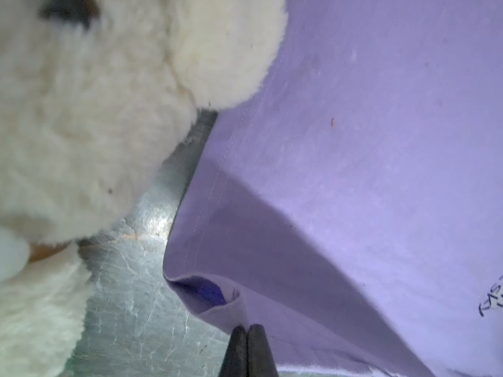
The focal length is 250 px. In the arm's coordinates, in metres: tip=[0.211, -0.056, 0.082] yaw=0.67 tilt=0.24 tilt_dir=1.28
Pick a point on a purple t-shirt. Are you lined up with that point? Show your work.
Purple t-shirt: pixel (388, 217)
Spot straight below the gripper: (223, 242)
Gap right in the image ≈ 0.126 m
Gap up in the image ≈ 0.008 m
Image right, in the arm's axes = (cos(yaw), sin(yaw)) = (cos(0.67), sin(0.67)) = (0.784, 0.621)
Image up, in the arm's axes = (-sin(yaw), cos(yaw)) = (-0.621, 0.784)
Move = gap right * image right + gap up * image up = 0.126 * (0.784, 0.621) + 0.008 * (-0.621, 0.784) = (0.094, 0.085) m
New position = tip + move = (0.211, -0.056) + (0.094, 0.085) = (0.305, 0.029) m
Length of the move = sqrt(0.094^2 + 0.085^2) = 0.127 m
Lined up (within 0.02 m)? 0.127 >= 0.02, so no
